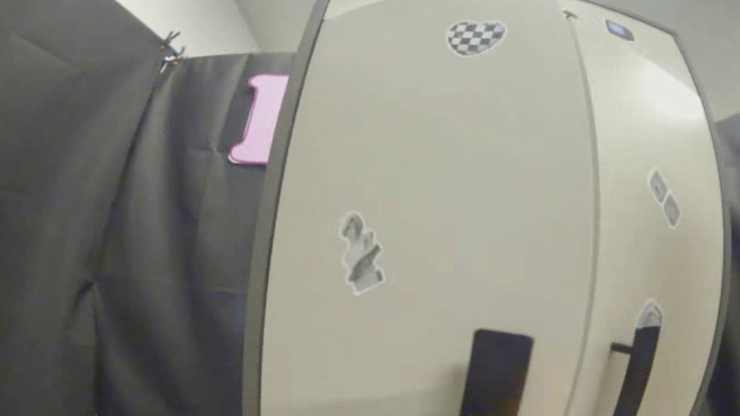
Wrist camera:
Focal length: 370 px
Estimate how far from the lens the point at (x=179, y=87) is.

About 1022 millimeters.

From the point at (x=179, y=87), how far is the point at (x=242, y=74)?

About 229 millimeters.

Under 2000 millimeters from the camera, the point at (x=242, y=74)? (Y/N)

Y.

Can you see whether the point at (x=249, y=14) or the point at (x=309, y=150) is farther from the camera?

The point at (x=249, y=14).

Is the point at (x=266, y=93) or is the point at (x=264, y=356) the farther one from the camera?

The point at (x=266, y=93).

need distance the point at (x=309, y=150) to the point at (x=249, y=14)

About 2448 millimeters.

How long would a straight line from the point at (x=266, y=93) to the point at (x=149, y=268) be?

About 653 millimeters.

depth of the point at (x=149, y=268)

About 842 millimeters.

